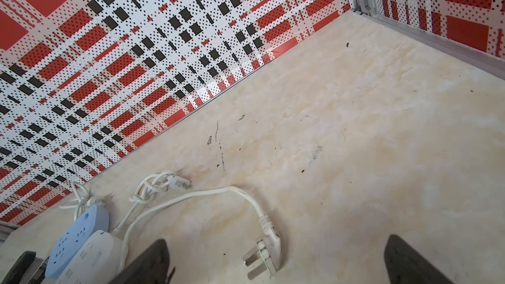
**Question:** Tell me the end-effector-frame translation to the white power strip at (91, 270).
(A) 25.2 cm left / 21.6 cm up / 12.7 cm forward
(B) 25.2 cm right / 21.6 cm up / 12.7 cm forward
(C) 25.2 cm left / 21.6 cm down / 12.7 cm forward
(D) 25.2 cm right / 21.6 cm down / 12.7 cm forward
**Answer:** (C)

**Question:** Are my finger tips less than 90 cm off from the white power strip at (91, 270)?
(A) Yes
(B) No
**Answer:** (A)

